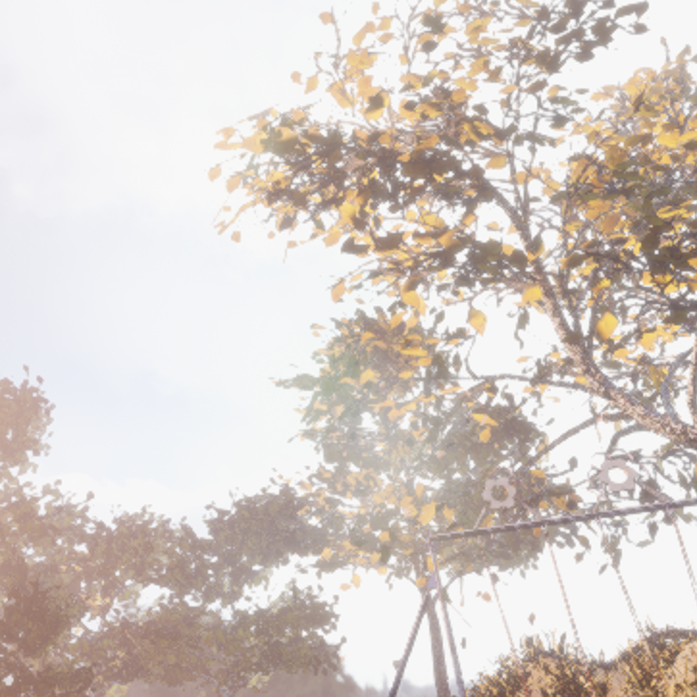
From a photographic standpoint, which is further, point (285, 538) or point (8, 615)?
point (285, 538)

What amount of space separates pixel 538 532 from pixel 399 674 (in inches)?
933

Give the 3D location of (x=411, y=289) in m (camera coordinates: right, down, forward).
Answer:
(2.54, -2.71, 27.20)

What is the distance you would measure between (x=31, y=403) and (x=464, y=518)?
3495 cm

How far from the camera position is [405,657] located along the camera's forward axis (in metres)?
13.9

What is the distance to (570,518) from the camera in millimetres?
14596

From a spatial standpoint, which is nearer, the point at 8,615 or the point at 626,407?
the point at 626,407

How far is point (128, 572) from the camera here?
54.3 metres

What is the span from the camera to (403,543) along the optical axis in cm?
4791

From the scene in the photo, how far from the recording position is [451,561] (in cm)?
5458

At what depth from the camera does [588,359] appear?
91.4 feet

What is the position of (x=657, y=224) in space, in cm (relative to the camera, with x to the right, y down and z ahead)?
(981, -420, 2132)

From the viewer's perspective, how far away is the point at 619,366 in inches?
1437

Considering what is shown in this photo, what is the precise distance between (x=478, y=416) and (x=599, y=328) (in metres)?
7.94

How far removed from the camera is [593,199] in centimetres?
2633

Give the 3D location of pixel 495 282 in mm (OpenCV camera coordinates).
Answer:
(5943, -2957, 26705)

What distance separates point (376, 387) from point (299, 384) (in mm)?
8077

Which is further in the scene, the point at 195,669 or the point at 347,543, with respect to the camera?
the point at 195,669

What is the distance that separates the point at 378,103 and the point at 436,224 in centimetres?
557

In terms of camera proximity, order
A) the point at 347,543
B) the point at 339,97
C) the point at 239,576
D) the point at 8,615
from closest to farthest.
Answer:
the point at 339,97 → the point at 8,615 → the point at 347,543 → the point at 239,576

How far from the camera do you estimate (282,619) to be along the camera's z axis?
4506 cm

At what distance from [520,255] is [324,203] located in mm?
8186

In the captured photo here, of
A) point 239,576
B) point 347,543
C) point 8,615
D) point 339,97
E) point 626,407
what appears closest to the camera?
point 339,97
